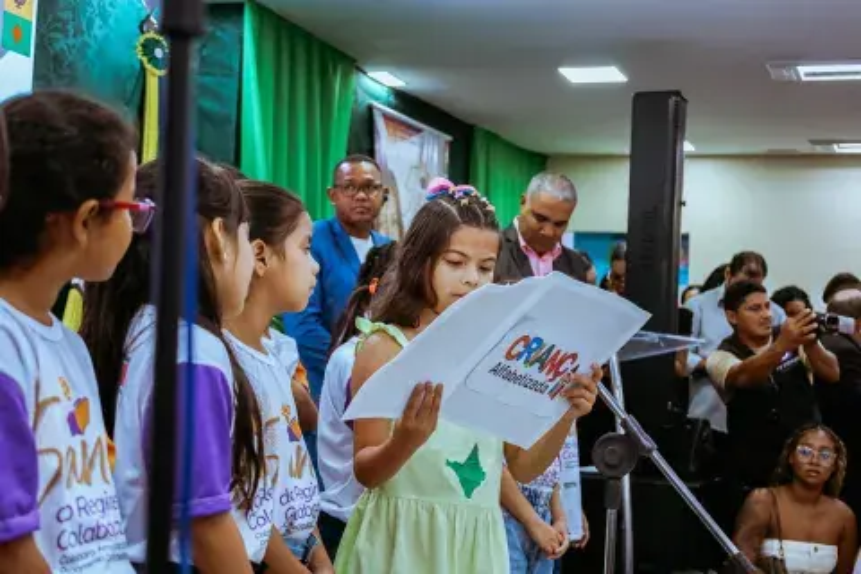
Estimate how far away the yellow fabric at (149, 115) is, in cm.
351.2
